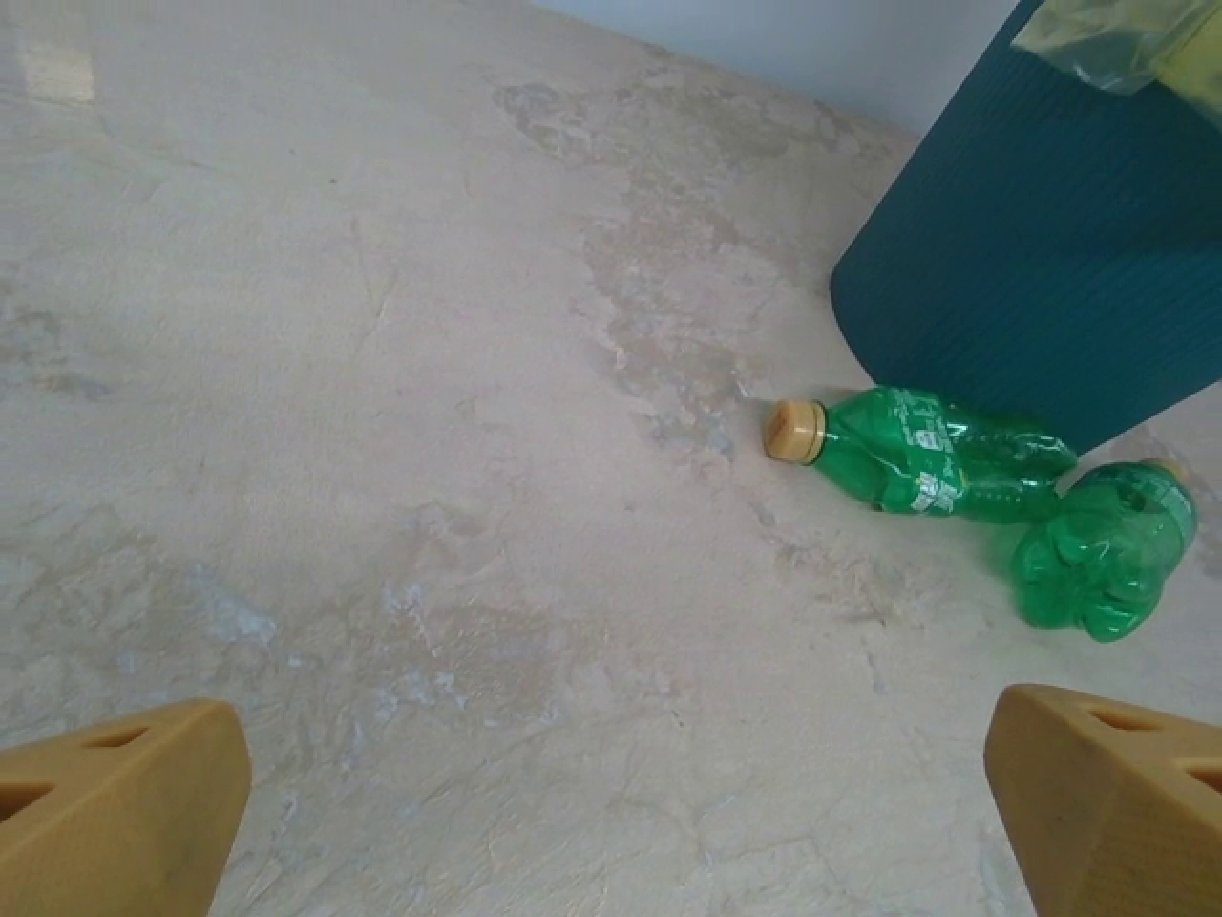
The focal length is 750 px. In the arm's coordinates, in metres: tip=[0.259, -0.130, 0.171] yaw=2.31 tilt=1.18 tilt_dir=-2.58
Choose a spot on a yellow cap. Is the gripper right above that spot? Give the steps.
Yellow cap: at (795, 430)
Where the gripper would land: (385, 904)
Error right in the picture ≈ 0.149 m
Error up in the picture ≈ 0.202 m
Picture right, in the arm's axes = (cos(yaw), sin(yaw)) = (cos(2.31), sin(2.31)) = (-0.674, 0.739)
Picture up, in the arm's axes = (-sin(yaw), cos(yaw)) = (-0.739, -0.674)
Move = error right · picture right + error up · picture up = 0.149 · (-0.674, 0.739) + 0.202 · (-0.739, -0.674) = (-0.250, -0.026) m
Goal = tip + move = (0.259, -0.130) + (-0.250, -0.026) = (0.009, -0.156) m
Distance to move = √((-0.250)² + (-0.026)²) = 0.251 m
Lined up (within 0.02 m)? 0.251 ≥ 0.02, so no
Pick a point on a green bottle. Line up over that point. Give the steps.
Green bottle: at (905, 449)
Where the gripper would land: (385, 904)
Error right in the picture ≈ 0.203 m
Error up in the picture ≈ 0.199 m
Picture right, in the arm's axes = (cos(yaw), sin(yaw)) = (cos(2.31), sin(2.31)) = (-0.674, 0.739)
Picture up, in the arm's axes = (-sin(yaw), cos(yaw)) = (-0.739, -0.674)
Move = error right · picture right + error up · picture up = 0.203 · (-0.674, 0.739) + 0.199 · (-0.739, -0.674) = (-0.284, 0.016) m
Goal = tip + move = (0.259, -0.130) + (-0.284, 0.016) = (-0.025, -0.114) m
Distance to move = √((-0.284)² + 0.016²) = 0.284 m
Lined up already (within 0.02 m)? 0.284 ≥ 0.02, so no
